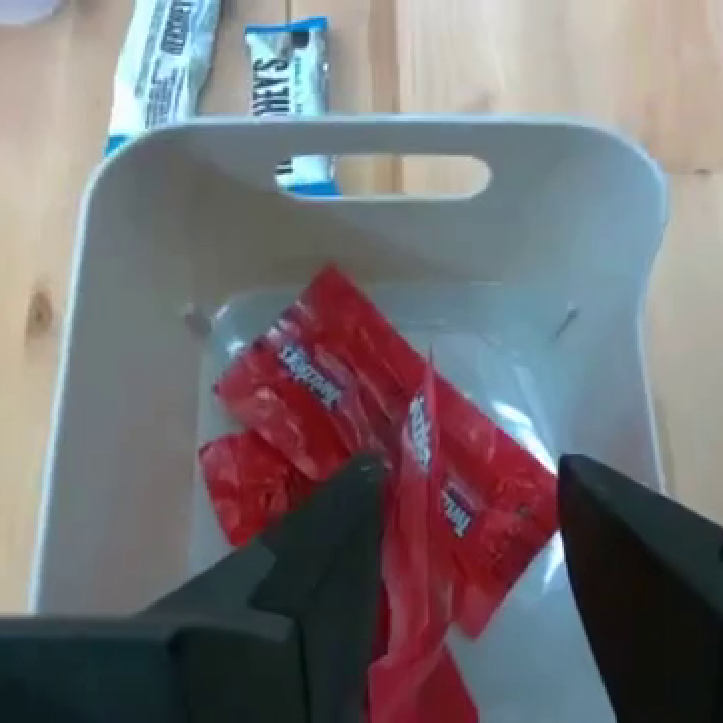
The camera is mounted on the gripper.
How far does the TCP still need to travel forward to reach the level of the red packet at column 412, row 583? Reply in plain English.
The approach-axis offset between the TCP and the red packet at column 412, row 583 is 0.059 m.
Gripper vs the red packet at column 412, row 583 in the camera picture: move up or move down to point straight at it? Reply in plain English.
For pointing at the red packet at column 412, row 583, the required shift in the wrist image is down.
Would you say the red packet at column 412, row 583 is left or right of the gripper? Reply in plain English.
Relative to the gripper, the red packet at column 412, row 583 is on the left.
